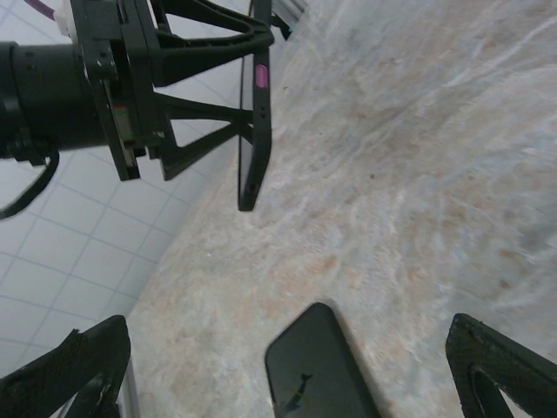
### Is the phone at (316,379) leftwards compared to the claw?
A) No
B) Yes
A

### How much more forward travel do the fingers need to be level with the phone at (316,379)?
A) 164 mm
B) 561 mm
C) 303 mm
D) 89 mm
D

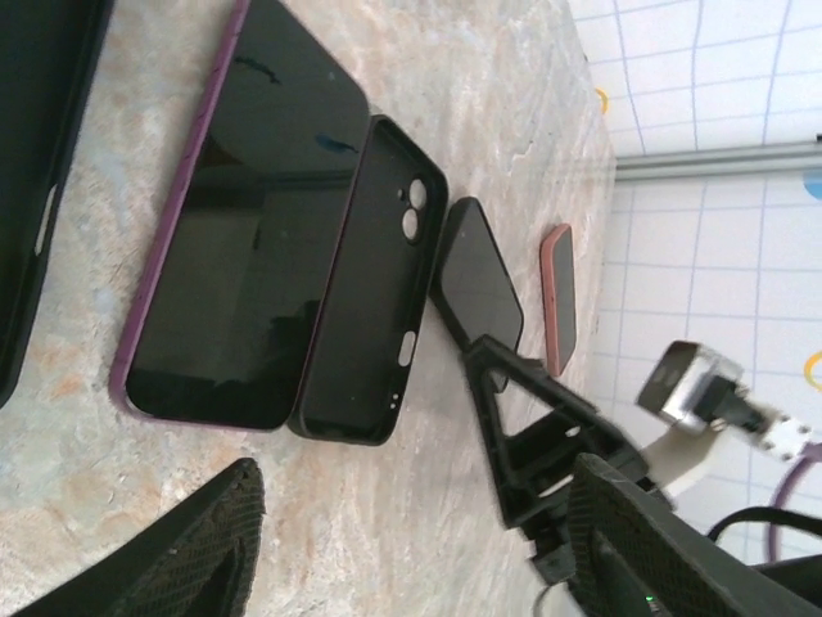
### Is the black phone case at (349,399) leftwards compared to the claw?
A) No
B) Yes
B

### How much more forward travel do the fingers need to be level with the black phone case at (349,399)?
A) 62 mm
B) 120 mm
B

